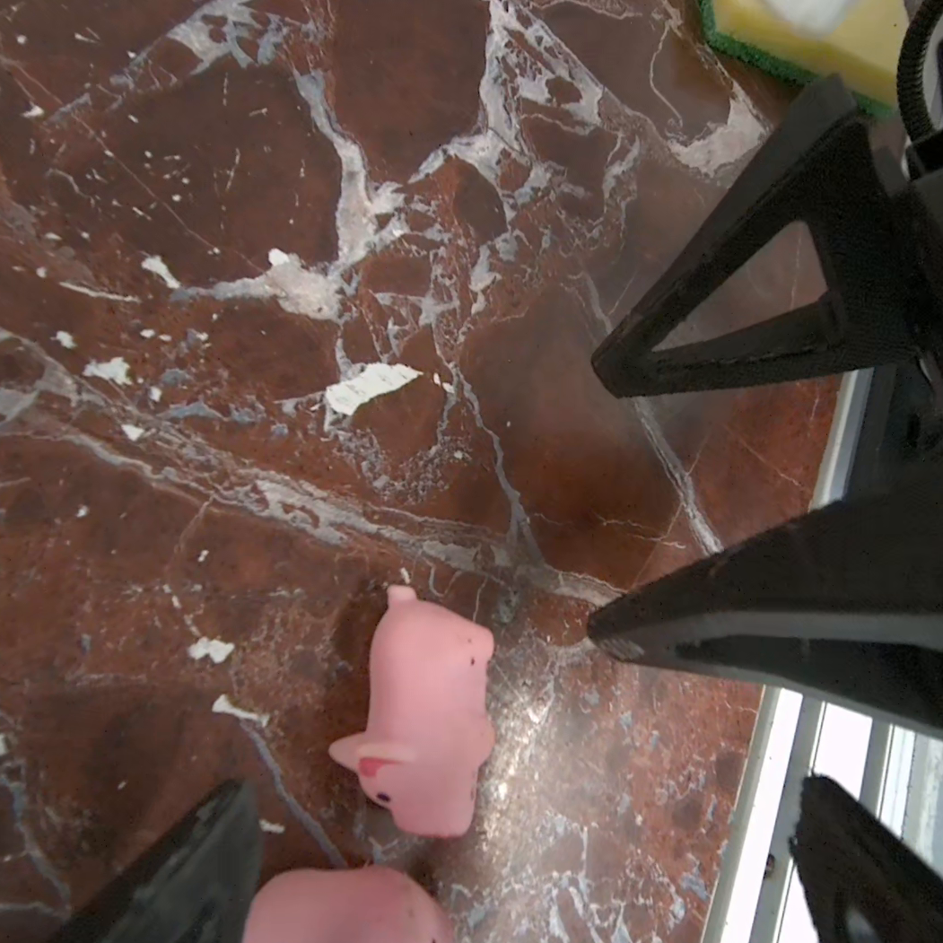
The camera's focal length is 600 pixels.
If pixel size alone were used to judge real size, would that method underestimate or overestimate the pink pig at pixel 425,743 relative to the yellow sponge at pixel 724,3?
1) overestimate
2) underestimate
1
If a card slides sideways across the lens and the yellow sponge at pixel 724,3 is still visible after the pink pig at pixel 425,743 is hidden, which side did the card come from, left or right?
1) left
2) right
1
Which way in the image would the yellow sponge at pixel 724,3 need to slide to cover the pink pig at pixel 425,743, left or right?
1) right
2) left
2
